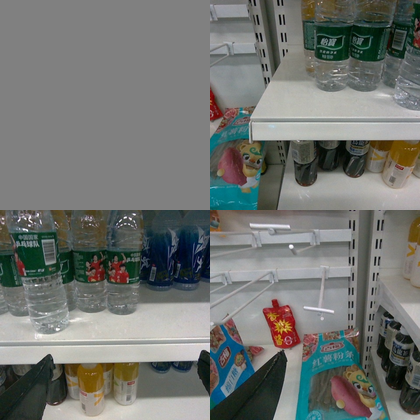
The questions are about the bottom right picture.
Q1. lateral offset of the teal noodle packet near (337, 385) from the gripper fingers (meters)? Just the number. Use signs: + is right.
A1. -0.015

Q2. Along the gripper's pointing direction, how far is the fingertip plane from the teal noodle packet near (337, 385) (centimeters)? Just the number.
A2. 20.3

